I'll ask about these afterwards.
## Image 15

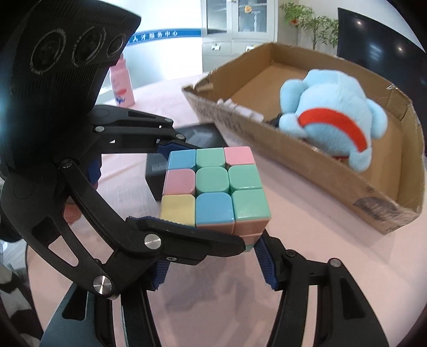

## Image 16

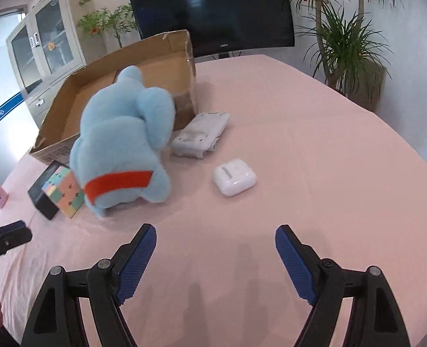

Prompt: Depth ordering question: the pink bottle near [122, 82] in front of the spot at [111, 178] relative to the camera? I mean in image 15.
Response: no

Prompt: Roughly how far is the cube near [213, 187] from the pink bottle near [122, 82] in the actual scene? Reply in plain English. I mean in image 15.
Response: Close to 18 in.

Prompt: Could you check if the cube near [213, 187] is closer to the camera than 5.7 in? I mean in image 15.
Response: yes

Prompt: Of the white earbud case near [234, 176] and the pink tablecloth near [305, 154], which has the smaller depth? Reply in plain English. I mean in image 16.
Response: The white earbud case is nearer the lens.

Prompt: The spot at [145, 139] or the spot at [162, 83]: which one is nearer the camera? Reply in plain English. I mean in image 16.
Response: The spot at [145, 139] sits closer.

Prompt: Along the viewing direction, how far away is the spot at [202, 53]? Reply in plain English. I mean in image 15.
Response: Looks like 50 in.

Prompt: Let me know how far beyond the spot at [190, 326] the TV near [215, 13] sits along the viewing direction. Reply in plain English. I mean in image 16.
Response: The TV near [215, 13] is 30 in farther back.

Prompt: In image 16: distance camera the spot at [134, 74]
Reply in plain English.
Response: Looks like 8 in.

